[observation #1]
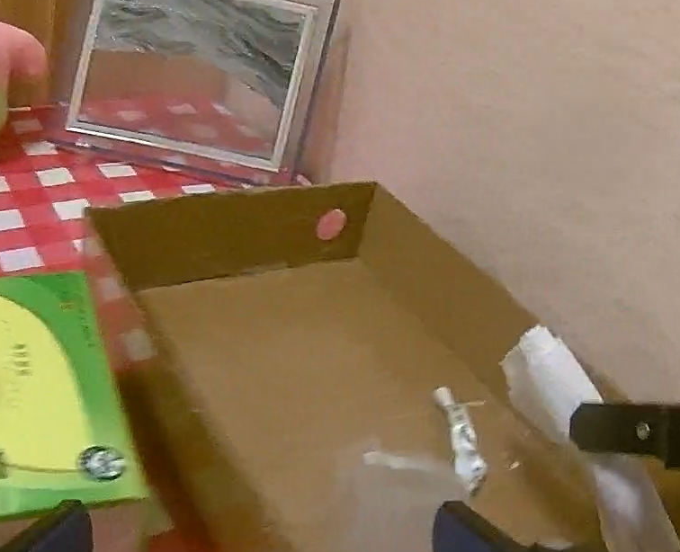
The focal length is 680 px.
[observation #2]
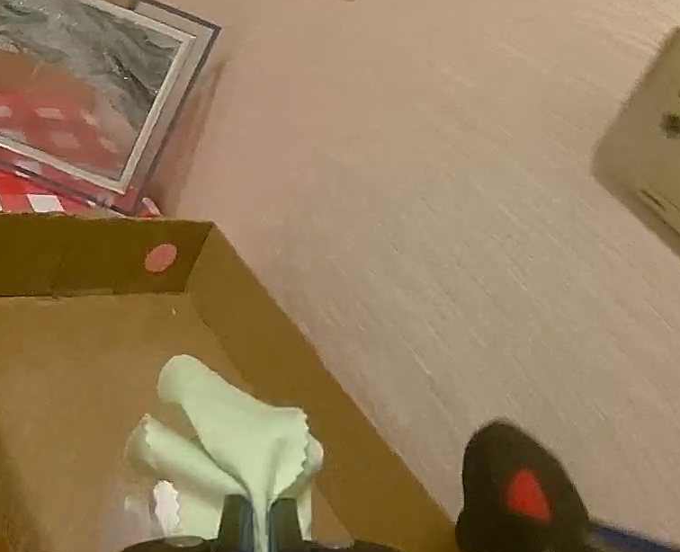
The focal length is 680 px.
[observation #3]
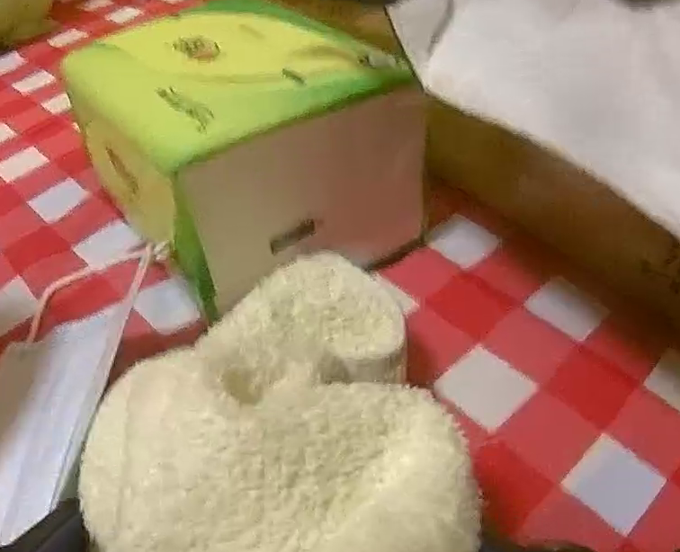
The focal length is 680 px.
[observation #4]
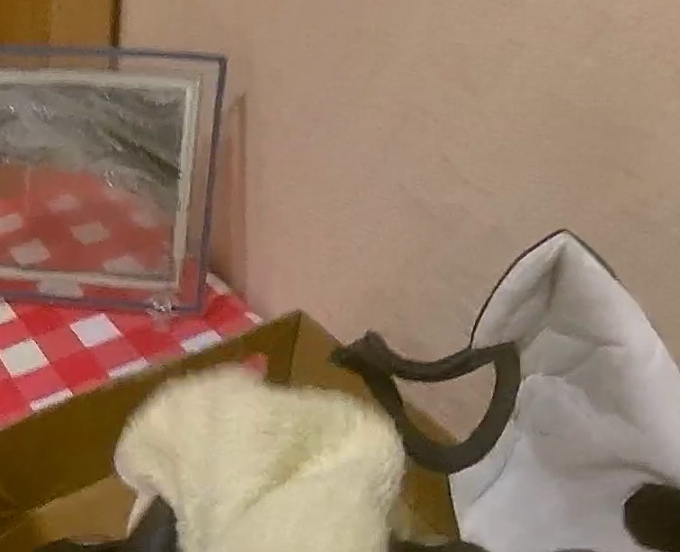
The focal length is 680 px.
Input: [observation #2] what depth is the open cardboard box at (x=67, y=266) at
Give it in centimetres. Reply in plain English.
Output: The range from the camera to the open cardboard box at (x=67, y=266) is 41.6 centimetres.
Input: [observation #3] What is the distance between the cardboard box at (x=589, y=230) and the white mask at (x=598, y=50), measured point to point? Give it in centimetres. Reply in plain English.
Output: The cardboard box at (x=589, y=230) and the white mask at (x=598, y=50) sit about 11.3 centimetres from each other.
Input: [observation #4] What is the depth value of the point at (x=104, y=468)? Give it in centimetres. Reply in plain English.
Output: Seen from the camera, the point at (x=104, y=468) lies at a depth of 32.7 centimetres.
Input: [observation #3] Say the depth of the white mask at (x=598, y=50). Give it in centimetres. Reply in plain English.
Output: Relative to the camera, the white mask at (x=598, y=50) sits at a depth of 16.0 centimetres.
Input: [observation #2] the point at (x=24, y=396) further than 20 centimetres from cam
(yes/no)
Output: Yes.
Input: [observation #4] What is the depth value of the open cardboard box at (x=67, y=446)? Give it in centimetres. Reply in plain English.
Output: The distance between the lens and the open cardboard box at (x=67, y=446) is 30.3 centimetres.
